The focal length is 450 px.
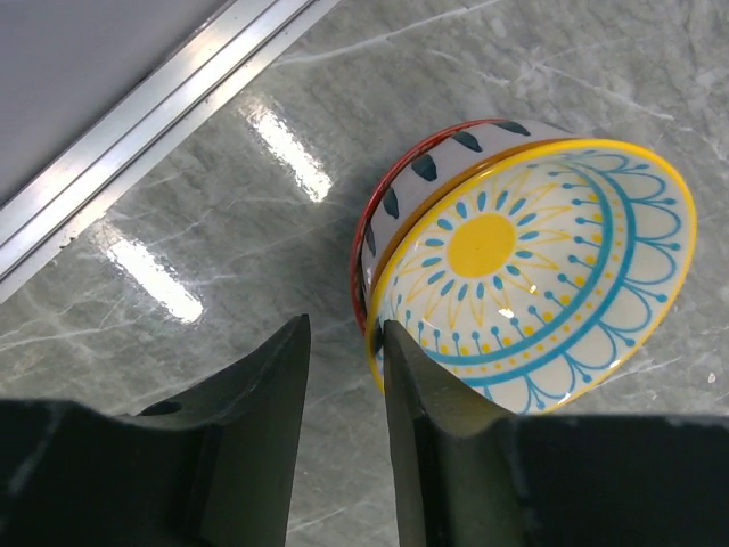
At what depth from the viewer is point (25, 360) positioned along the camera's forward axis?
204mm

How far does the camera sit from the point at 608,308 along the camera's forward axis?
187 millimetres

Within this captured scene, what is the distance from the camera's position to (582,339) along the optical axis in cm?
19.2

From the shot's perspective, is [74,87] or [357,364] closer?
[74,87]

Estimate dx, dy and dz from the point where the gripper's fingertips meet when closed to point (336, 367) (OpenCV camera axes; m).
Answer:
(-0.008, 0.031, 0.089)

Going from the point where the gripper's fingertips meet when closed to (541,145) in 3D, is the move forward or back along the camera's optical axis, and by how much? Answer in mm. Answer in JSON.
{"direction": "back", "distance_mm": 27}

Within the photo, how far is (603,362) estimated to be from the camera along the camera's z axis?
0.187 meters

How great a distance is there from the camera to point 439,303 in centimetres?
19.9

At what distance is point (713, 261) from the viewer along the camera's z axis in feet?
0.917

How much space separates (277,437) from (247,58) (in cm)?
17.2

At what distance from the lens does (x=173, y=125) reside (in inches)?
7.86

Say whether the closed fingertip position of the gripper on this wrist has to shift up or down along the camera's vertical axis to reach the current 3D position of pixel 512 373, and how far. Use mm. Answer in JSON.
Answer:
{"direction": "down", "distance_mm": 25}

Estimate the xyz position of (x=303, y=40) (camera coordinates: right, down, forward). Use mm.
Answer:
(-27, -108, 203)

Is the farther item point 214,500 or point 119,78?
point 119,78

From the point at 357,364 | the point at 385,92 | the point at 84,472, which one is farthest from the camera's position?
the point at 357,364

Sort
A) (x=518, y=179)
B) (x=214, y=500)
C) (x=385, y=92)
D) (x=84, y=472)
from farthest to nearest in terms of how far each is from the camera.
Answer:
1. (x=385, y=92)
2. (x=518, y=179)
3. (x=214, y=500)
4. (x=84, y=472)

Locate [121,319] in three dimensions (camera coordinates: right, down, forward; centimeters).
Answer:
(-11.4, 2.0, 21.0)

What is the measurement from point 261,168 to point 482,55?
0.124 m

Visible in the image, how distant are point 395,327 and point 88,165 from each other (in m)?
0.158

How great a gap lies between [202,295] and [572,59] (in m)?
0.226

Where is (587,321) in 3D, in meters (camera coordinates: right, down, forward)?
(0.097, 0.020, 0.192)

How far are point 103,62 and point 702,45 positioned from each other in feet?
1.012

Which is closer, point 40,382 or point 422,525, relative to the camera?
point 422,525

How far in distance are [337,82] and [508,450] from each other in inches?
8.14

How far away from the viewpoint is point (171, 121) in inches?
7.83

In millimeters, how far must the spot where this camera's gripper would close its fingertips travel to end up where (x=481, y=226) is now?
76

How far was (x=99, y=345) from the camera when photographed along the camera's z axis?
0.688ft
